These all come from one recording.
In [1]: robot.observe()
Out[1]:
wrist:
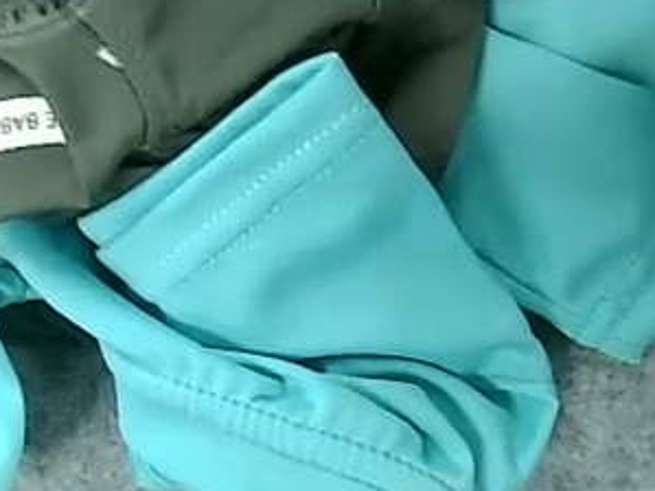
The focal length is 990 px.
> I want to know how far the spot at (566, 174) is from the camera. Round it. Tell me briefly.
Maybe 25 centimeters.
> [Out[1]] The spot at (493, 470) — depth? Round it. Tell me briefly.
Roughly 24 centimeters.
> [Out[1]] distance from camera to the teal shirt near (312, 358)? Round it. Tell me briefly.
23 centimeters from the camera.
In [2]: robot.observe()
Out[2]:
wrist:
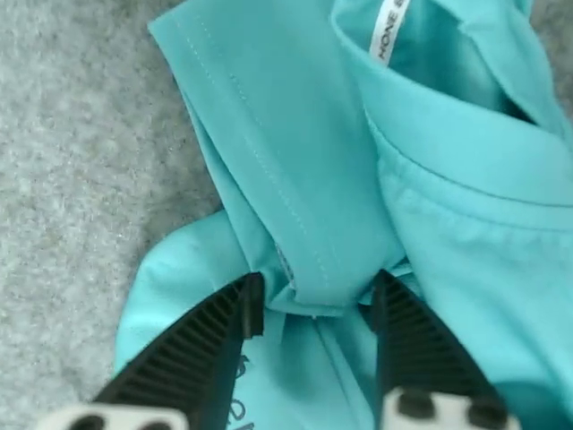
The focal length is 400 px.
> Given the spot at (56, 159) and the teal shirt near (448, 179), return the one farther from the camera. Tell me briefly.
the spot at (56, 159)
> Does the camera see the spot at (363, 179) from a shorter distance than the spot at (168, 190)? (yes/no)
yes
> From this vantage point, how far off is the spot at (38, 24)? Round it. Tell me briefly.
Approximately 15 centimeters.
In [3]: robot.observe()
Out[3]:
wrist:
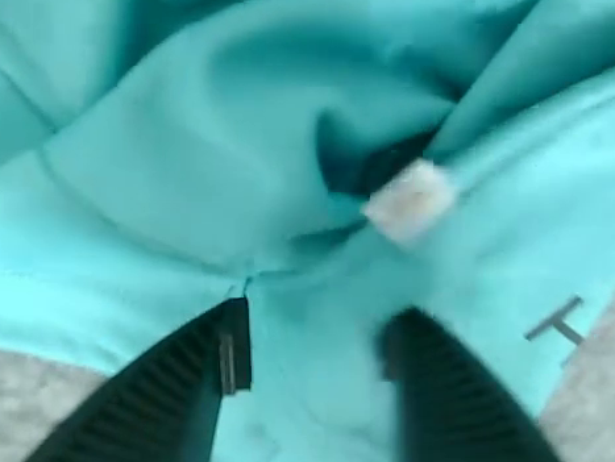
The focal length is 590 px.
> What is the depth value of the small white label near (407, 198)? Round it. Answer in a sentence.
It's 13 centimeters away.
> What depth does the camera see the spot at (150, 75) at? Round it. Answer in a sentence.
I'd say 12 centimeters.
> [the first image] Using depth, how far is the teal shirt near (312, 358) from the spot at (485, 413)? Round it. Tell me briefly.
About 5 centimeters.
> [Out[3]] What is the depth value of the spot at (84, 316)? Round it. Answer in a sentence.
Its depth is about 15 centimeters.
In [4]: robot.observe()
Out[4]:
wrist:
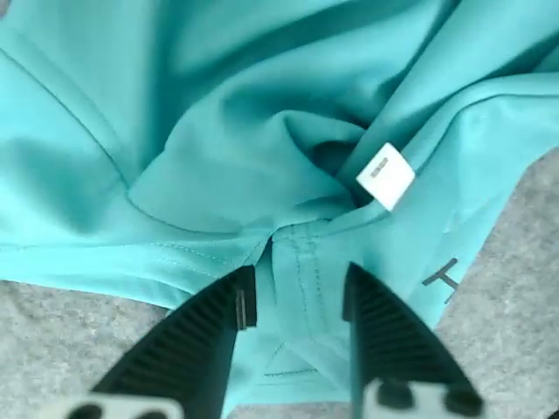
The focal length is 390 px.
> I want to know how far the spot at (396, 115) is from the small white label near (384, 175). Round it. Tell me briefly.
Best guess: 2 centimeters.
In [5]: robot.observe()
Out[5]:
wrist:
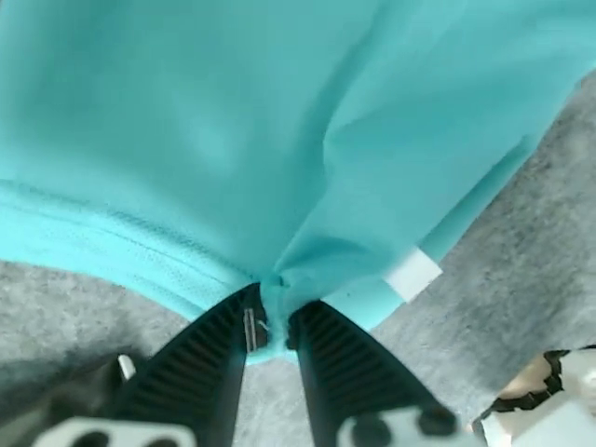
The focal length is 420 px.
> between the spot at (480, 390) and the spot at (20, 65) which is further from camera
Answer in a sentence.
The spot at (480, 390) is the farther one.
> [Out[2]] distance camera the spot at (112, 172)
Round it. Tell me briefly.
Close to 16 centimeters.
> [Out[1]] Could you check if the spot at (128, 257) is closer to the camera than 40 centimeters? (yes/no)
yes
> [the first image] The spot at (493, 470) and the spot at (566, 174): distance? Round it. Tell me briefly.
About 7 centimeters apart.
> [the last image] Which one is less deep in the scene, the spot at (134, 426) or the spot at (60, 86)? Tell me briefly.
the spot at (134, 426)
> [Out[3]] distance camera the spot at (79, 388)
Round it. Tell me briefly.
18 centimeters.
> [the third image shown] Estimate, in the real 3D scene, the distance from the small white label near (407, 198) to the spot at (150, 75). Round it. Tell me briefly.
roughly 6 centimeters
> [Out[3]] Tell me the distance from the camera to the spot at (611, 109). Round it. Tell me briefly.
Estimated at 12 centimeters.
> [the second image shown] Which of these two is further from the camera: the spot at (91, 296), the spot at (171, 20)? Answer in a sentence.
The more distant is the spot at (91, 296).
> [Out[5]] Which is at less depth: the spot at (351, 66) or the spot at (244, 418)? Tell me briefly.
The spot at (351, 66), by the look of it.
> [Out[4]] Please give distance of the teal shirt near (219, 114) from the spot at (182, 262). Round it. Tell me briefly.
6 centimeters
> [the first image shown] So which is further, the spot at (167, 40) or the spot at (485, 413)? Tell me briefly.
Looks like the spot at (485, 413).
